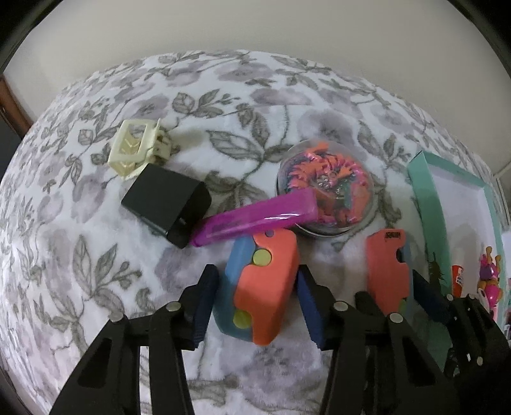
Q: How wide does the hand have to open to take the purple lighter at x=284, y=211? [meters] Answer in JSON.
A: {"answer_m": 0.017}
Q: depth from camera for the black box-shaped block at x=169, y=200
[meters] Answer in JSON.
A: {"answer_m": 0.110}
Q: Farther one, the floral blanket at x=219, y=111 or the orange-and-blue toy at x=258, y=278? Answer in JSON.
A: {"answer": "floral blanket"}
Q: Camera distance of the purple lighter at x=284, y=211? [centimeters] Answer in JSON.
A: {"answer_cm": 10.2}
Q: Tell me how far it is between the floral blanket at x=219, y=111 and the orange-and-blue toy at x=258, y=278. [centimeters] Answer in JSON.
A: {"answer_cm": 16.3}
